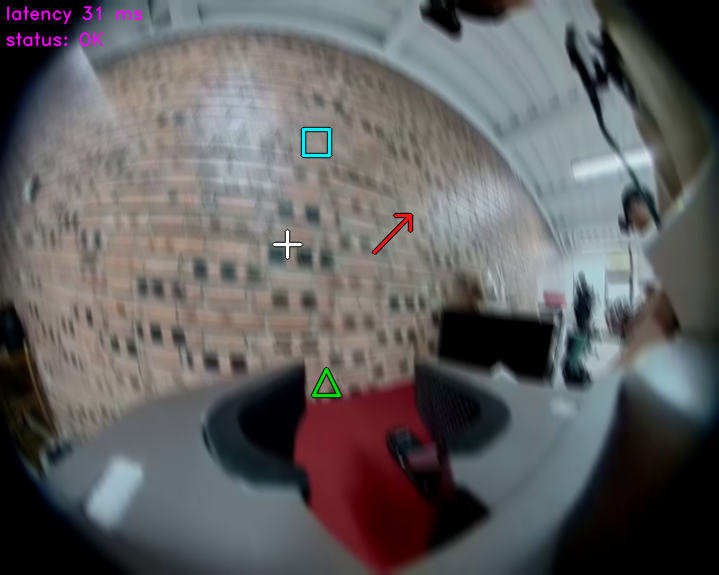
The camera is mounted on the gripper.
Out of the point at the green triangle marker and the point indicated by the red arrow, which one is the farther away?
point indicated by the red arrow

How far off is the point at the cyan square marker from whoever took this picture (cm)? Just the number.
42

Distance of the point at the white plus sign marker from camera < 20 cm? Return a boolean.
false

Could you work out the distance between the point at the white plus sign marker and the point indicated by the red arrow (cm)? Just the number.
45

